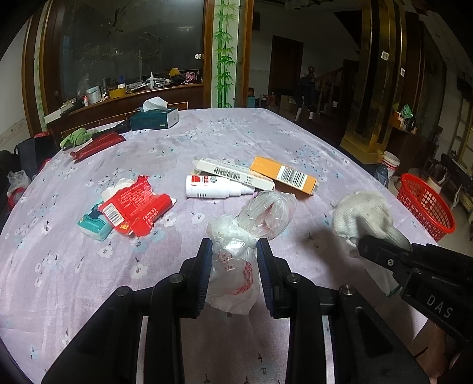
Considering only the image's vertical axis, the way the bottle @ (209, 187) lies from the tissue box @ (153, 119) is down.
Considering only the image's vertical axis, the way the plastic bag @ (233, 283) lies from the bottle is down.
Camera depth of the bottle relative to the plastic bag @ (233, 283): farther.
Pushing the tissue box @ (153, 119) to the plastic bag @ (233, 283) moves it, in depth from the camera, closer
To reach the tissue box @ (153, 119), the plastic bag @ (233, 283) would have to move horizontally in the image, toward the left.
